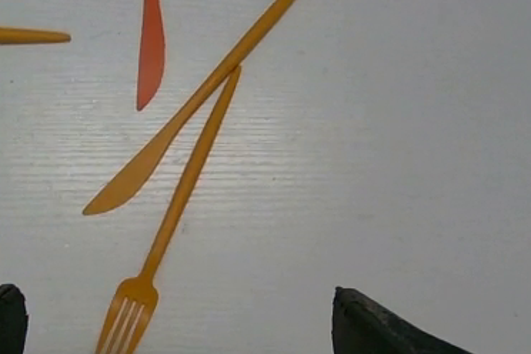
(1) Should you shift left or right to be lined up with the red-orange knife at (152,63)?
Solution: left
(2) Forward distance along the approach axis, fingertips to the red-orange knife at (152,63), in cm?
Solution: 19.0
